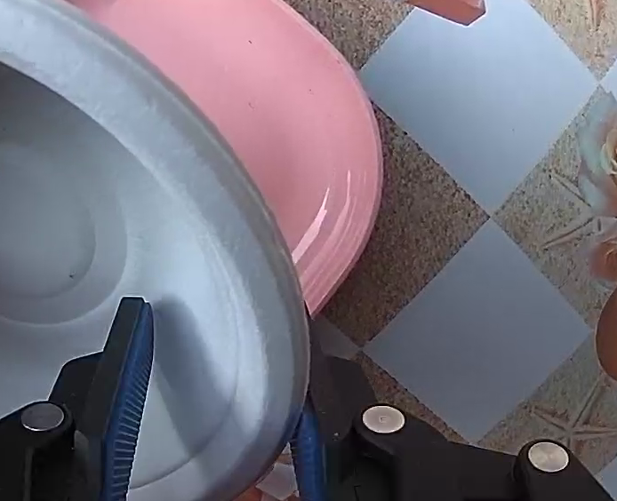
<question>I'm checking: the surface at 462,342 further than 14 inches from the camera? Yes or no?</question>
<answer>No.</answer>
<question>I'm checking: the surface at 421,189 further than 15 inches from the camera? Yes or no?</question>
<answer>No.</answer>
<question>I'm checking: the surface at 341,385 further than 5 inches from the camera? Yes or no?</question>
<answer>No.</answer>
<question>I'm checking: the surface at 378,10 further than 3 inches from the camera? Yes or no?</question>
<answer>Yes.</answer>
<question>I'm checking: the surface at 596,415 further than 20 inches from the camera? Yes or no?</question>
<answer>No.</answer>
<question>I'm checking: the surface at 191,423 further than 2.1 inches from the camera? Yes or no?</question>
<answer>Yes.</answer>
